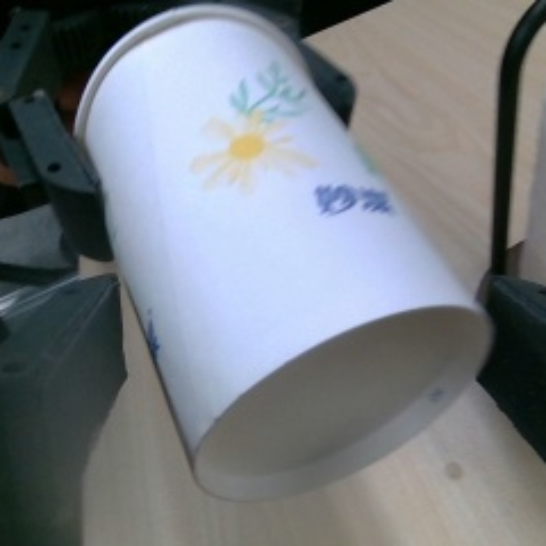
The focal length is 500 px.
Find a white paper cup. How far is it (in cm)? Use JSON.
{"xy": [319, 328], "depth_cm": 5.4}
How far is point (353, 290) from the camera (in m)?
0.056
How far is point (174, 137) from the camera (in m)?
0.074
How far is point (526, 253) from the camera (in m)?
0.173
